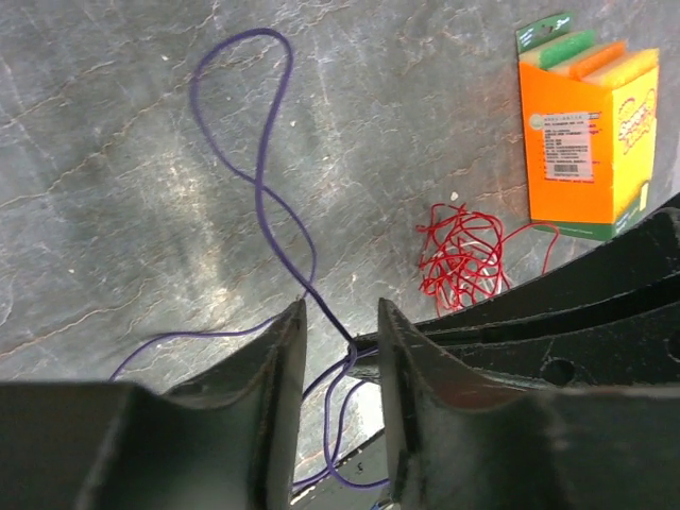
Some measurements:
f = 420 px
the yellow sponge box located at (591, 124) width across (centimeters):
10
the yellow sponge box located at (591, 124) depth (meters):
0.28
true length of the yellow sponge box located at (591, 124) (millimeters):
156
